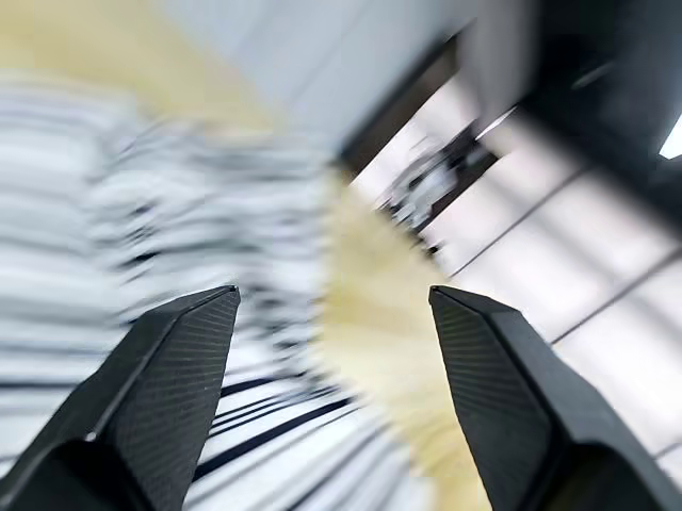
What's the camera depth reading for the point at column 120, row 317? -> About 13.8 centimeters.
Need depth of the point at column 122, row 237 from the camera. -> About 17.3 centimeters.
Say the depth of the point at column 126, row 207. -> About 19.2 centimeters.
